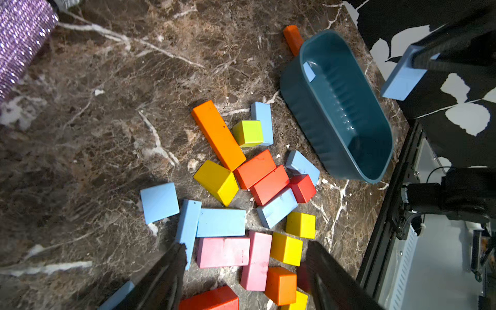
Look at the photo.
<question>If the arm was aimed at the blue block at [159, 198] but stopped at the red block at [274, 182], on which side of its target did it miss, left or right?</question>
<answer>Right</answer>
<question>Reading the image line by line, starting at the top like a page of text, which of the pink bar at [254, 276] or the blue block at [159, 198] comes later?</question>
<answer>The pink bar</answer>
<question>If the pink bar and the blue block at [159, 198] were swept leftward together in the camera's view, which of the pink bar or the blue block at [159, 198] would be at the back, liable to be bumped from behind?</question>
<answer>The pink bar</answer>
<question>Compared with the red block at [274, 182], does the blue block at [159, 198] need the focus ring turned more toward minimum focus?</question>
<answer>Yes</answer>
